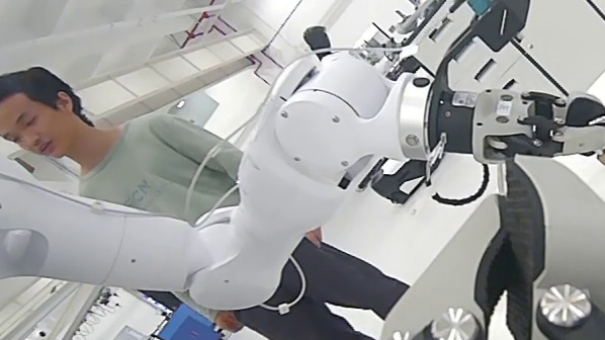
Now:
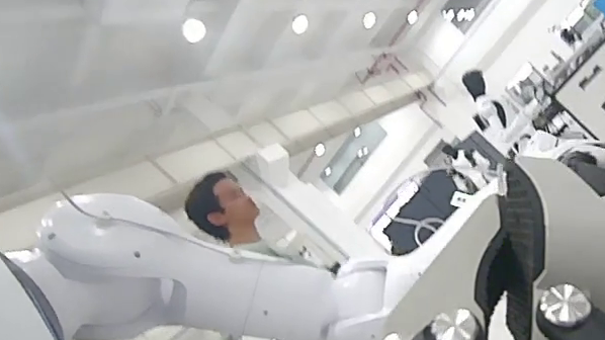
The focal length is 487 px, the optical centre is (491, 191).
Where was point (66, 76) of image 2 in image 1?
out of view
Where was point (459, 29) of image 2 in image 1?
out of view
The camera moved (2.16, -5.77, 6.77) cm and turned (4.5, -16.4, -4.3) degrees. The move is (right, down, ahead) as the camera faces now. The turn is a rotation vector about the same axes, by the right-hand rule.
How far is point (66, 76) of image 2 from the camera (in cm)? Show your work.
In image 1: out of view, so can't triangulate
Depth ≈ 330.9 cm
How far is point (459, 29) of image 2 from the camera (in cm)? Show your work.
In image 1: out of view, so can't triangulate
Depth ≈ 598.2 cm
